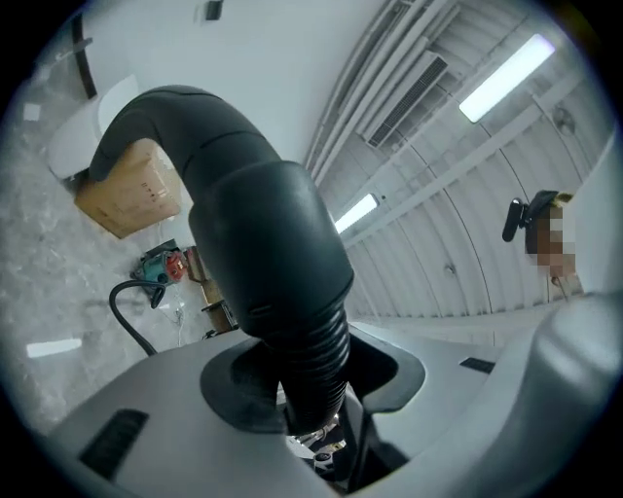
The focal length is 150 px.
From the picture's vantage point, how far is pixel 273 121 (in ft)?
4.643

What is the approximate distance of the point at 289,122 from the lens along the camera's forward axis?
152.3 cm

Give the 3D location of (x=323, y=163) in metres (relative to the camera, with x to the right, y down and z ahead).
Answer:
(0.213, -1.409, 2.165)

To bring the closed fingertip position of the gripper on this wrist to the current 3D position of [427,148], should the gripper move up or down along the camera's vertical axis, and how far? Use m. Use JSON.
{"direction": "up", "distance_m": 1.137}

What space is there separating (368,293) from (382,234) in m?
1.355

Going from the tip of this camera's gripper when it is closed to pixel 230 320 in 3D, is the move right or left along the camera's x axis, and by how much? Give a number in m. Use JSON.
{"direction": "left", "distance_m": 1.427}

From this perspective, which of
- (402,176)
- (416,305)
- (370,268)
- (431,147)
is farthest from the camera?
(370,268)

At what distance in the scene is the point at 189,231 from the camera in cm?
170.0

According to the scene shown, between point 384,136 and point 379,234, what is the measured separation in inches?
53.33

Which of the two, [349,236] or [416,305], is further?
[349,236]

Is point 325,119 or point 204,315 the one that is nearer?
point 325,119

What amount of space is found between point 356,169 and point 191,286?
3.272m

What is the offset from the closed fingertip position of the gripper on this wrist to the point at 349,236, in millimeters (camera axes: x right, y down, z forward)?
(739, -322, 2612)

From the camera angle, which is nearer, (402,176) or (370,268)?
(402,176)

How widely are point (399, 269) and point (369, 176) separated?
145.9 centimetres

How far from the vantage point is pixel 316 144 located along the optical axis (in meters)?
1.990

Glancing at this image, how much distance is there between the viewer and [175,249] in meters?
1.175

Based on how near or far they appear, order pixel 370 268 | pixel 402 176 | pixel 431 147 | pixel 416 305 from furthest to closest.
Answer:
1. pixel 370 268
2. pixel 416 305
3. pixel 402 176
4. pixel 431 147

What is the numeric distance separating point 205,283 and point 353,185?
3.302 metres

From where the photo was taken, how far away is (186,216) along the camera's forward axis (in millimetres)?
1708

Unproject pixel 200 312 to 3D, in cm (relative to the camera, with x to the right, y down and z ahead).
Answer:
(-177.7, 99.7, 194.4)

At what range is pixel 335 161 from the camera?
2.295 metres

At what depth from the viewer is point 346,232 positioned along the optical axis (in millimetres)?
2785

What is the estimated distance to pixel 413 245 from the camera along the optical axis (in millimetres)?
1723

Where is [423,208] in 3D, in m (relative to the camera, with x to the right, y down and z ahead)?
(1.320, -0.495, 1.431)

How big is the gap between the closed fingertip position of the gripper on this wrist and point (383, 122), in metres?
1.947

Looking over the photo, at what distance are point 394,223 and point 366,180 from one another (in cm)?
74.1
